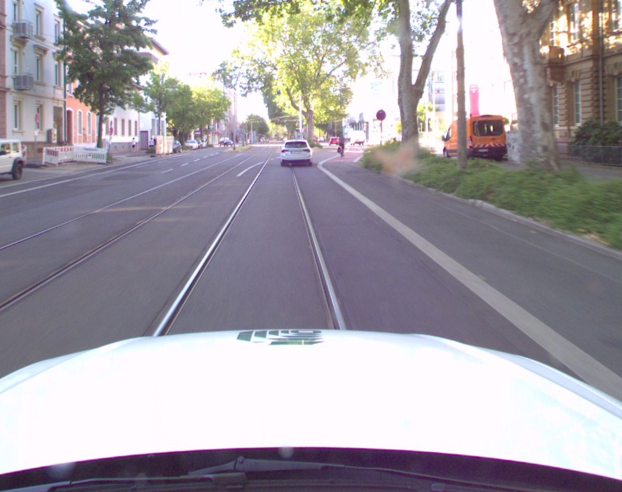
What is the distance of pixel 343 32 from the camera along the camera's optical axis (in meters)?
62.3

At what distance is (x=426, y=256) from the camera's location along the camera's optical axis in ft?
22.1

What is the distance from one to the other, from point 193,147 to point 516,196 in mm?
68611

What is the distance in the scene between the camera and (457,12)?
13.6 meters

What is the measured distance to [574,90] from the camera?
2755 centimetres

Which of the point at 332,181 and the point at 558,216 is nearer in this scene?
the point at 558,216

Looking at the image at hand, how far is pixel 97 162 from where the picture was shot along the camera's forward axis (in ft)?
109

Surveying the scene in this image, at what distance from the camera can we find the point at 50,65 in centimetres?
3543

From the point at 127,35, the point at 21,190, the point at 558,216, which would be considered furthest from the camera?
the point at 127,35

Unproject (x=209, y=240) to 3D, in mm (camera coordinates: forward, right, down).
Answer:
(7690, -1548, -97)

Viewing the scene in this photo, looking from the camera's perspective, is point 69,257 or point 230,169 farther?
point 230,169

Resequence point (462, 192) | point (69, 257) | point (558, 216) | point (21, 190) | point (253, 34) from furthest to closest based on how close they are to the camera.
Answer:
point (253, 34) → point (21, 190) → point (462, 192) → point (558, 216) → point (69, 257)

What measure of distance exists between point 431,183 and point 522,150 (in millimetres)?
4477

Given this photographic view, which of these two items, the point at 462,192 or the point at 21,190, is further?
the point at 21,190

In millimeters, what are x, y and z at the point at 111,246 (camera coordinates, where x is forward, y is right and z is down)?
(7244, -2849, -2)

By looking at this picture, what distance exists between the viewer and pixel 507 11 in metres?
10.3

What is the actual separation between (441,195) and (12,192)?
13.1m

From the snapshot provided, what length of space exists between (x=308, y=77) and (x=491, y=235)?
59.5 m

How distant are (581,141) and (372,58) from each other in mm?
44294

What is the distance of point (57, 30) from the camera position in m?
36.5

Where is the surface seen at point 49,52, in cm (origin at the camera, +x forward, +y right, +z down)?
(3505, -1967, -1406)

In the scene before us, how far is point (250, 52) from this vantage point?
6002 centimetres

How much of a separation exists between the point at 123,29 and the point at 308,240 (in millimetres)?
31708
